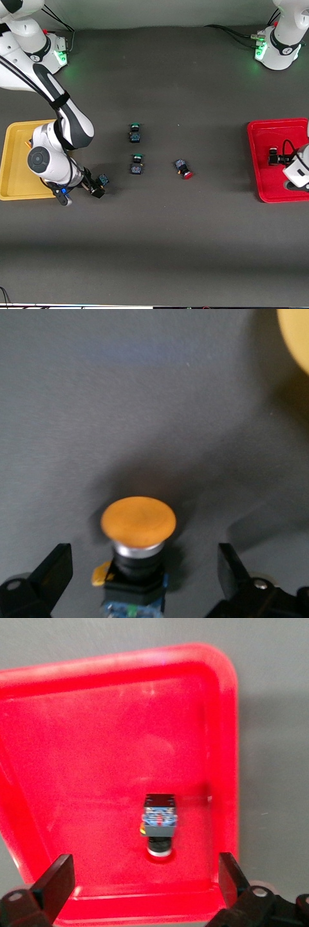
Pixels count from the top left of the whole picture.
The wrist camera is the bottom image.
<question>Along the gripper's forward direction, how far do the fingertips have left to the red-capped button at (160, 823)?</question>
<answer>~10.5 cm</answer>
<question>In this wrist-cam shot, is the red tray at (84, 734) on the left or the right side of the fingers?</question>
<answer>Left</answer>
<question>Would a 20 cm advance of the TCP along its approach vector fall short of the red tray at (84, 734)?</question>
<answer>No</answer>
